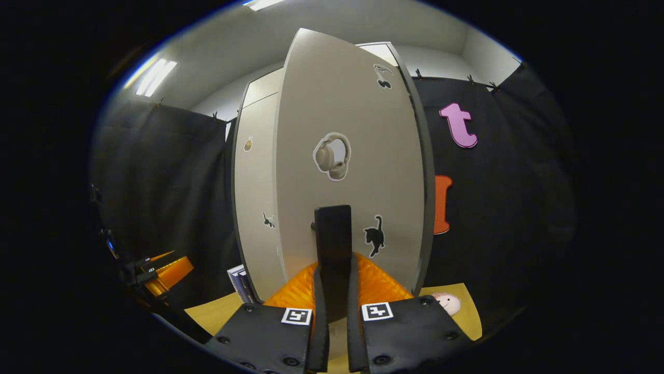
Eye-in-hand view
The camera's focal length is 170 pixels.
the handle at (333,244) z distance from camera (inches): 5.0
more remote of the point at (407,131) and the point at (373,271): point at (407,131)
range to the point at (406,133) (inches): 9.7
